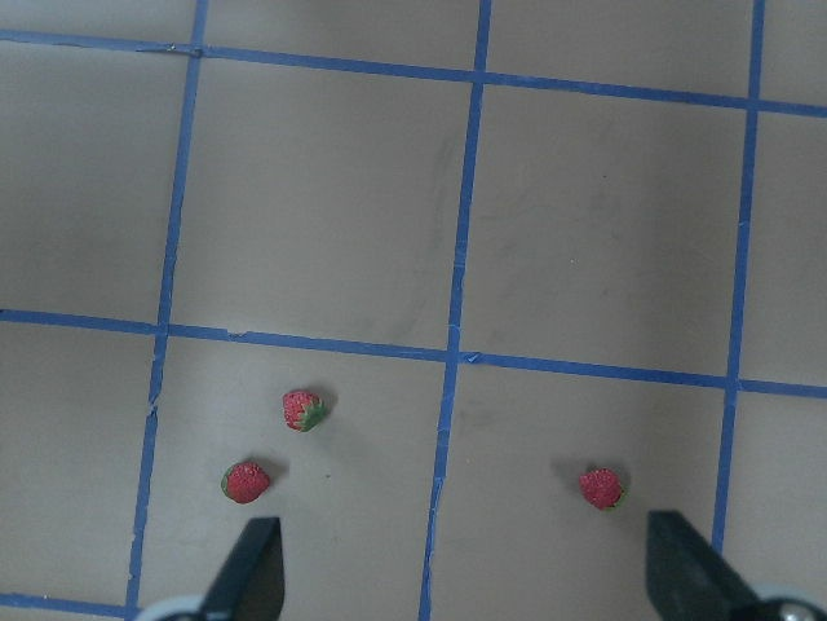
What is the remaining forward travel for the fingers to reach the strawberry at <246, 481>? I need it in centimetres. 30.6
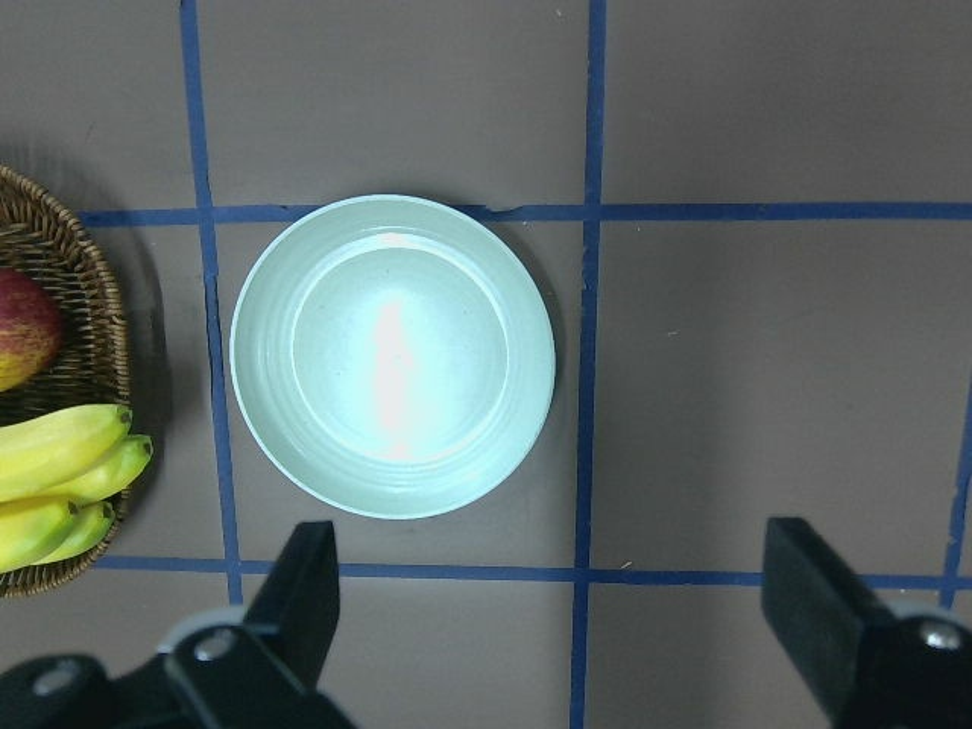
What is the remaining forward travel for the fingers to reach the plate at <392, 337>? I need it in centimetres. 28.3
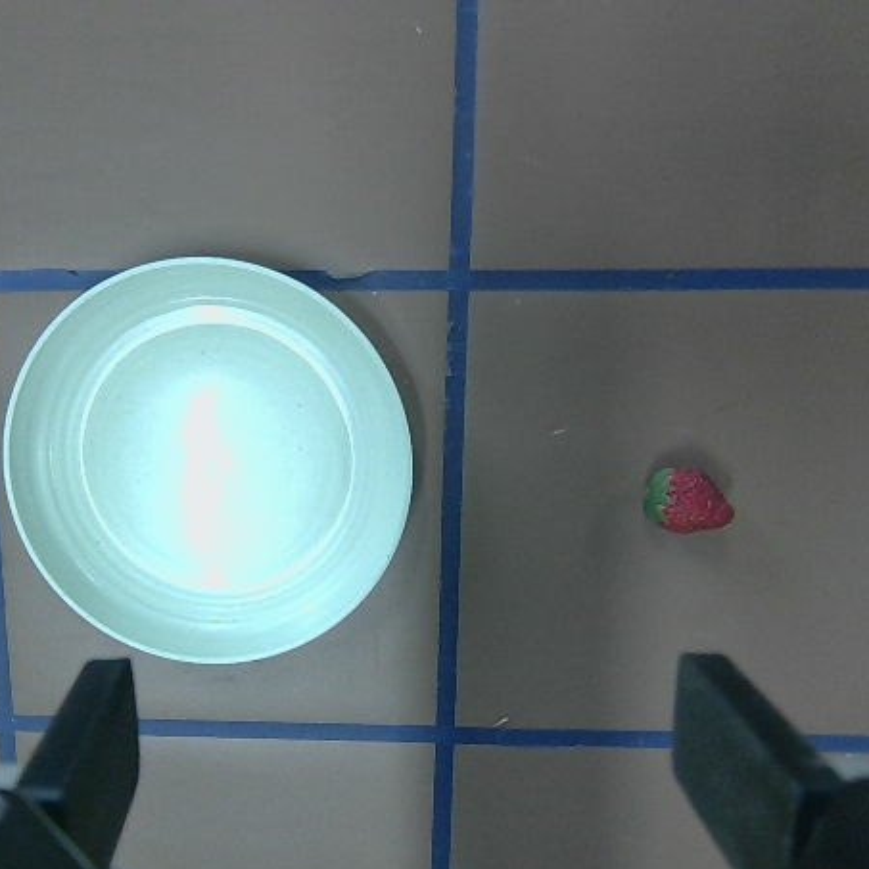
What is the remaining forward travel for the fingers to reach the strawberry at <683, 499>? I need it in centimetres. 25.7
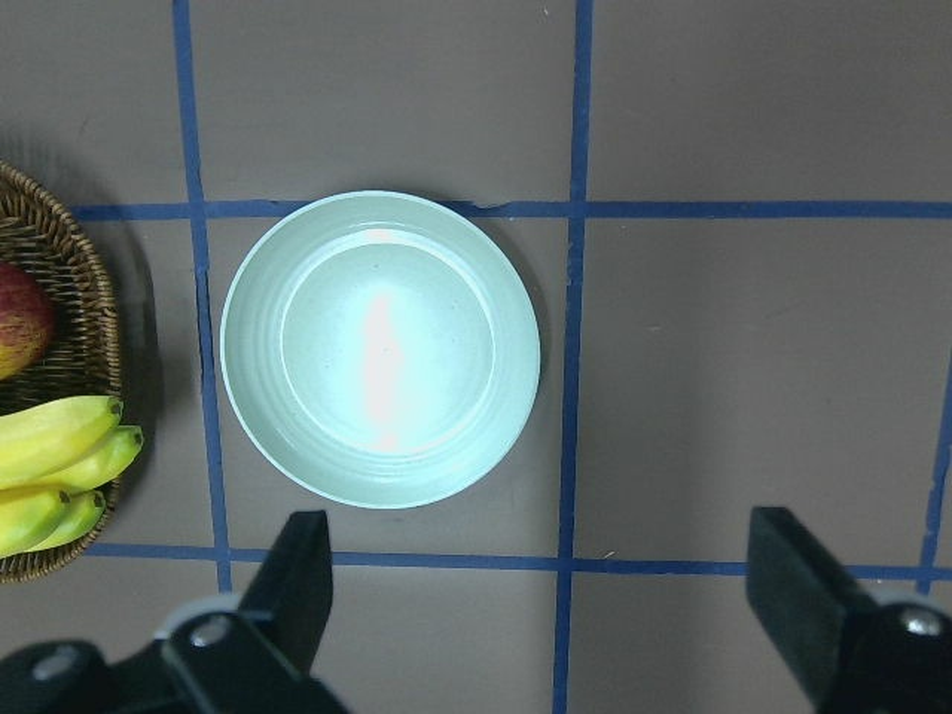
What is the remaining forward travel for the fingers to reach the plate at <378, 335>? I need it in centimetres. 28.1
